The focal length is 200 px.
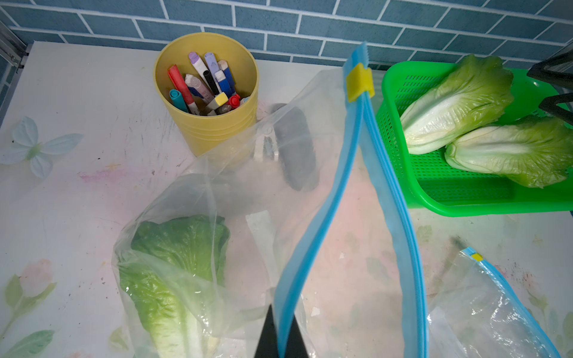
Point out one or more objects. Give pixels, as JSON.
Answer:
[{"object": "yellow slider", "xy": [359, 82]}, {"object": "clear zipper bag", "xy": [264, 192]}]

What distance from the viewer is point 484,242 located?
0.387m

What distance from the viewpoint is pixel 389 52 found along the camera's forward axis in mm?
460

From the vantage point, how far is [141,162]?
34.7 cm

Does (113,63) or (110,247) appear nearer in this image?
(110,247)

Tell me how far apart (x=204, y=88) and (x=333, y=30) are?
1.018 feet

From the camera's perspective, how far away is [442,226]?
1.258 ft

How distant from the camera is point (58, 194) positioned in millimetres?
316

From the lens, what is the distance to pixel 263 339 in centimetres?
7.1

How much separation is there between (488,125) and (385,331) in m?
0.385

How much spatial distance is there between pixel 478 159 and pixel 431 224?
0.131m

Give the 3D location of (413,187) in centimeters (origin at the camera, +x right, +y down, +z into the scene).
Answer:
(19.0, -0.6, 28.5)

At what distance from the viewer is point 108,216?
0.316 metres

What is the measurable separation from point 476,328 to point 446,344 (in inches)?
2.51

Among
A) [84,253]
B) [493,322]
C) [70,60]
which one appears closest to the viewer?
[84,253]

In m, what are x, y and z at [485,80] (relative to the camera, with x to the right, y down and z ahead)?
(0.327, -0.166, 0.320)

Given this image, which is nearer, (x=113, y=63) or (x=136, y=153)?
(x=136, y=153)

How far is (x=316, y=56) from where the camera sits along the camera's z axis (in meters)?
0.458
